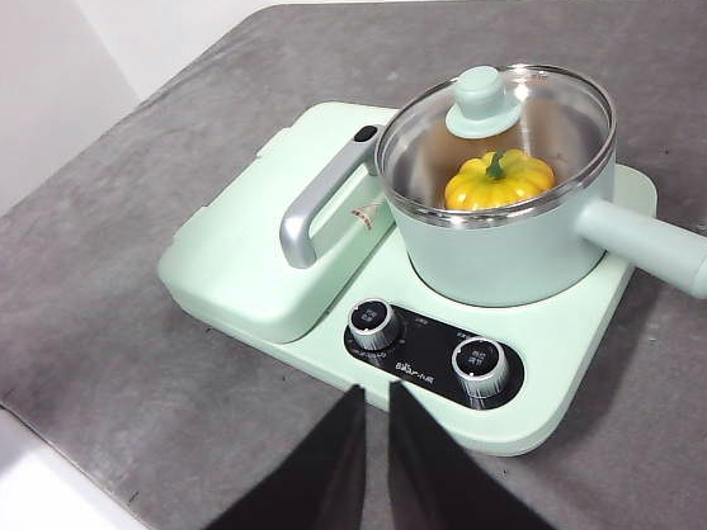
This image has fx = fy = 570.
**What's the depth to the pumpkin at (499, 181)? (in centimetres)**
Maybe 40.0 cm.

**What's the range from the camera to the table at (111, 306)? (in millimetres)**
623 mm, roughly.

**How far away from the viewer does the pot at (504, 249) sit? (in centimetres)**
Somewhere near 34.7 cm.

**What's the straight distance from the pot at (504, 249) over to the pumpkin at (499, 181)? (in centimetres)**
Best guess: 7.3 cm.

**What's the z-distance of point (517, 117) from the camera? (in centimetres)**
Estimated at 35.1 cm.

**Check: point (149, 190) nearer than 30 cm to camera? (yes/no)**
No.

